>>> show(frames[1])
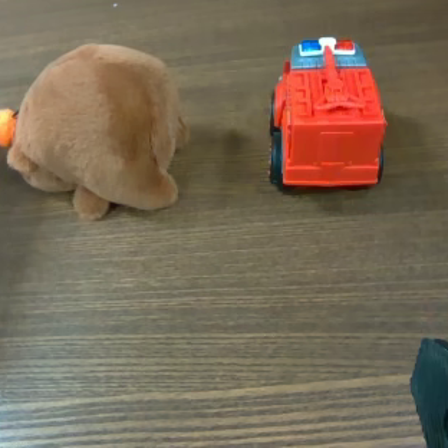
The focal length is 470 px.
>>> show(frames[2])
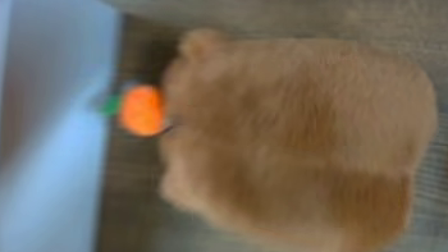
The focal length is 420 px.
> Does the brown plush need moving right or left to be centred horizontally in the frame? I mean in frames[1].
Right
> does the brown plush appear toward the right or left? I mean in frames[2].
Right
